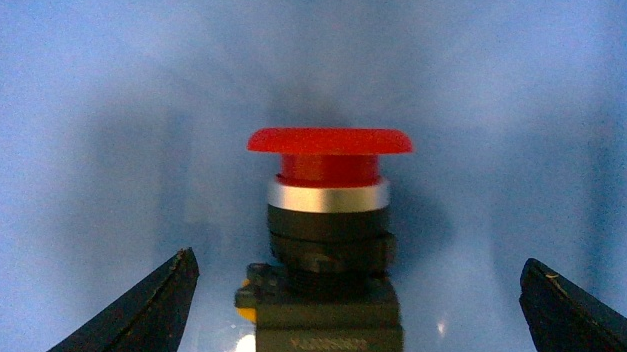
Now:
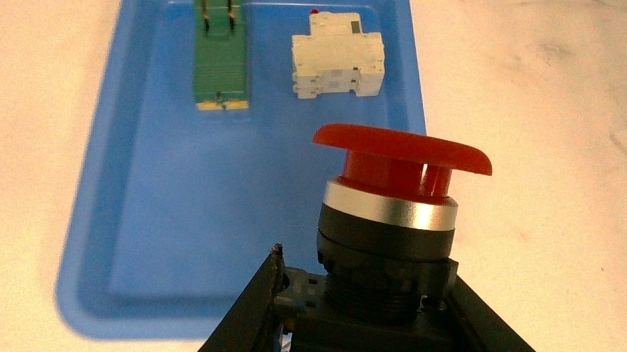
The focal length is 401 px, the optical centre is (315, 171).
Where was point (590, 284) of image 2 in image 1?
out of view
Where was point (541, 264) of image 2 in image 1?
out of view
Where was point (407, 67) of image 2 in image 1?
out of view
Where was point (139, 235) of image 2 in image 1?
out of view
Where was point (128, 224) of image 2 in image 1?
out of view
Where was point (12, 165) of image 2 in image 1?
out of view
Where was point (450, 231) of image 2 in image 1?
on the gripper
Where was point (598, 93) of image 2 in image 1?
out of view
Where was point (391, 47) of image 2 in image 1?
out of view
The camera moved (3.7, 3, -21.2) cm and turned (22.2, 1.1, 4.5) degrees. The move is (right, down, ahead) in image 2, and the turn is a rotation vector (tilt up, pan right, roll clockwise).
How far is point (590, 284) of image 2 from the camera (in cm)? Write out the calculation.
Same point in image 1: out of view, so can't triangulate
Estimated depth ≈ 31.1 cm
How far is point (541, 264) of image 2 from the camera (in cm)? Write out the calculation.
Same point in image 1: out of view, so can't triangulate
Estimated depth ≈ 31.5 cm
